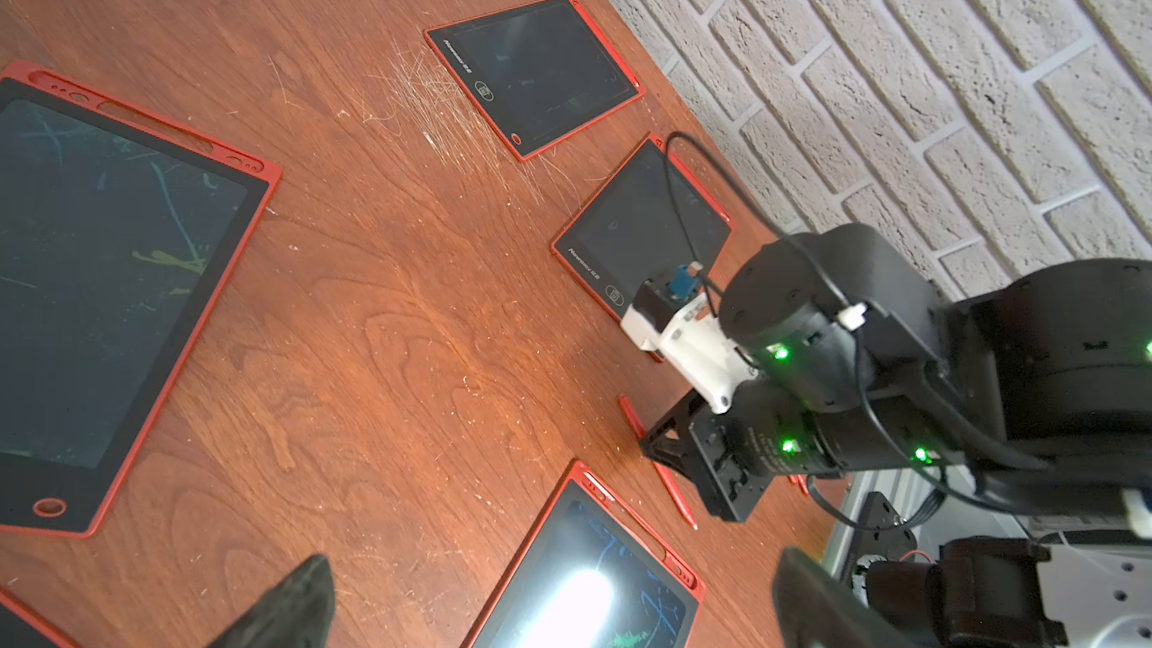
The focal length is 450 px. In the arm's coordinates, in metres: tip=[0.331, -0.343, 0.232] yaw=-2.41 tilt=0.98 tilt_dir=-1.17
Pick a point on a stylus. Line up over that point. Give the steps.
Stylus: pixel (628, 407)
Going straight down, the gripper lands at: (406, 544)
Offset right in the picture ≈ 0.165 m
Offset up in the picture ≈ 0.094 m
Picture right, in the arm's axes = (cos(yaw), sin(yaw)) = (cos(-2.41), sin(-2.41)) = (-0.744, -0.668)
Picture up, in the arm's axes = (-sin(yaw), cos(yaw)) = (0.668, -0.744)
Move = offset right * picture right + offset up * picture up = 0.165 * (-0.744, -0.668) + 0.094 * (0.668, -0.744) = (-0.060, -0.180) m
New position = tip + move = (0.331, -0.343) + (-0.060, -0.180) = (0.271, -0.523) m
Length of the move = sqrt((-0.060)^2 + (-0.180)^2) = 0.190 m
Lined up already (within 0.02 m)? 0.190 >= 0.02, so no
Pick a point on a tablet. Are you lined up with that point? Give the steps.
Tablet: pixel (95, 213)
Going straight down, the gripper lands at: (406, 544)
Offset right in the picture ≈ -0.196 m
Offset up in the picture ≈ 0.161 m
Picture right, in the arm's axes = (cos(yaw), sin(yaw)) = (cos(-2.41), sin(-2.41)) = (-0.744, -0.668)
Picture up, in the arm's axes = (-sin(yaw), cos(yaw)) = (0.668, -0.744)
Move = offset right * picture right + offset up * picture up = -0.196 * (-0.744, -0.668) + 0.161 * (0.668, -0.744) = (0.253, 0.011) m
New position = tip + move = (0.331, -0.343) + (0.253, 0.011) = (0.584, -0.332) m
Length of the move = sqrt(0.253^2 + 0.011^2) = 0.253 m
Lined up (within 0.02 m)? 0.253 >= 0.02, so no
